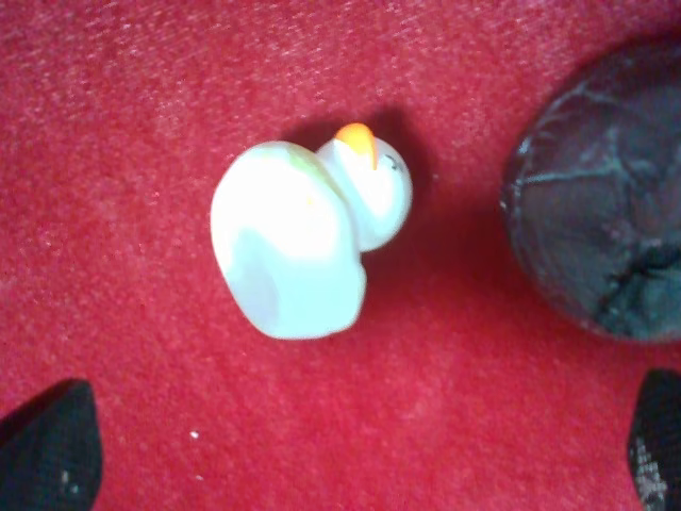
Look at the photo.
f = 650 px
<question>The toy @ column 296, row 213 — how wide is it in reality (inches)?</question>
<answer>1.8 in</answer>
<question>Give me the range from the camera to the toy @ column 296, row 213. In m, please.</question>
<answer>0.133 m</answer>
